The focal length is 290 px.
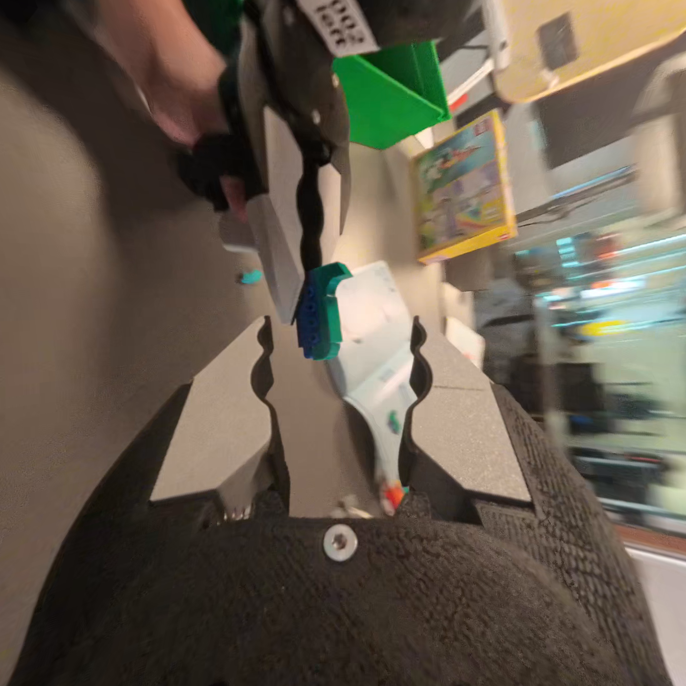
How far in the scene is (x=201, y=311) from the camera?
0.21 meters

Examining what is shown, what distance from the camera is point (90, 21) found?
16.0 centimetres

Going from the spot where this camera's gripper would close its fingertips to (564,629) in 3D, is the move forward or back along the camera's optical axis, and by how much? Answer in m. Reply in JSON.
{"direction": "back", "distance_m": 0.113}

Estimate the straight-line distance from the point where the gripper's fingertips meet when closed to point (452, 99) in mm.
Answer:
611

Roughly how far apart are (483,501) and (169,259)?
22.5 cm

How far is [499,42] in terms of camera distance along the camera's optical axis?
0.42m

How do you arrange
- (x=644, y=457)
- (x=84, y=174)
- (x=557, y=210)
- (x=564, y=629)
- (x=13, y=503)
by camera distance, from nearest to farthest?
1. (x=564, y=629)
2. (x=13, y=503)
3. (x=84, y=174)
4. (x=557, y=210)
5. (x=644, y=457)

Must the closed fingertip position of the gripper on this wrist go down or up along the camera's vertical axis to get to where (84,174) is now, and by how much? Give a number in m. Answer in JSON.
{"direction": "up", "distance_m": 0.087}

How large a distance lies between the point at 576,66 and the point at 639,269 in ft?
20.02

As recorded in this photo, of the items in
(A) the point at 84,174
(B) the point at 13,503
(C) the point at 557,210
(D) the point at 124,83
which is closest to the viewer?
(B) the point at 13,503

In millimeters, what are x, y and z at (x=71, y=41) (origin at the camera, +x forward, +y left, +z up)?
(176, 166, 185)

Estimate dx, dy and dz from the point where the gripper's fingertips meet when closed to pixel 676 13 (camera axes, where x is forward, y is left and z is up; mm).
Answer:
(209, -420, 401)

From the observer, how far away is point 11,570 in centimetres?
13.1

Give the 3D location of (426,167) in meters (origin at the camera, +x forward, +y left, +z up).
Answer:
(0.498, -0.145, 0.304)

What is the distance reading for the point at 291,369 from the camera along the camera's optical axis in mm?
267

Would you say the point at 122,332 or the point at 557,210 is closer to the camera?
the point at 122,332

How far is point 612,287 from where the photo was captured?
186.47 inches

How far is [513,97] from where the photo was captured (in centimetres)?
44.1

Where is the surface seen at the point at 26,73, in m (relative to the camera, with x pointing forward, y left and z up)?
(0.159, 0.175, 0.149)

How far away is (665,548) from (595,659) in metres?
5.45

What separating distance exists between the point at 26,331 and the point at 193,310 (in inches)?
3.28

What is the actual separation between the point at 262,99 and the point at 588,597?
19.1 cm

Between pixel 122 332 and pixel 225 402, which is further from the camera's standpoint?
pixel 122 332

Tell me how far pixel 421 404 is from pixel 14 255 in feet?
0.69

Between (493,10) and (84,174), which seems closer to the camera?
(84,174)

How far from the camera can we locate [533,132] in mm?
3198

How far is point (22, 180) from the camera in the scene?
0.15 meters
